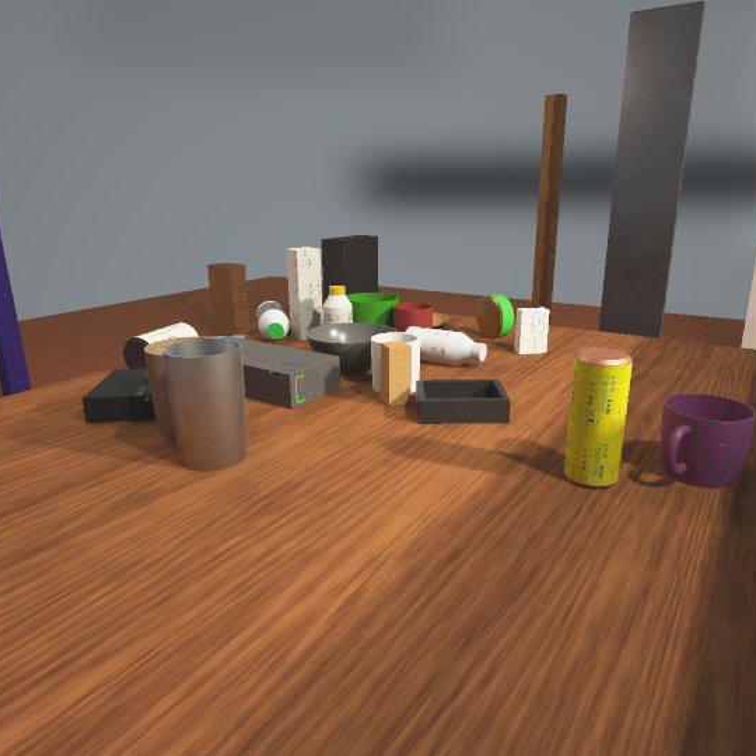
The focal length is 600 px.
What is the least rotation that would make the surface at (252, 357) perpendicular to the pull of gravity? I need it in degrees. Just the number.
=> 0
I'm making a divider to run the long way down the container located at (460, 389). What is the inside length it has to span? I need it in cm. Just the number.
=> 9.8
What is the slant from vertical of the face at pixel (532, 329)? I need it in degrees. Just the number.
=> 0
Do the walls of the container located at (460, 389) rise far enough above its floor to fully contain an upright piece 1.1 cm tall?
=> Yes
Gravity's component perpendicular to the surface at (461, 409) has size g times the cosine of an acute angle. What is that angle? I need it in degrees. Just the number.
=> 90
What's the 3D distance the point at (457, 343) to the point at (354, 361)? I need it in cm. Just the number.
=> 17.5
